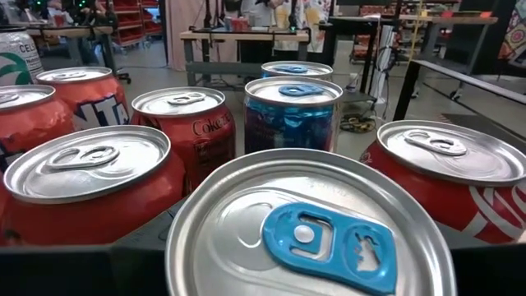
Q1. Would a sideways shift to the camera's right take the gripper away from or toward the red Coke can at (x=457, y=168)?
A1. Toward.

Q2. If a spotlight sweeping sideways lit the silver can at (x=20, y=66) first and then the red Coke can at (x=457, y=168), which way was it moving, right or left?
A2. Right.

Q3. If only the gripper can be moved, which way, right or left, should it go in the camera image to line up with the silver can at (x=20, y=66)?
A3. Left.

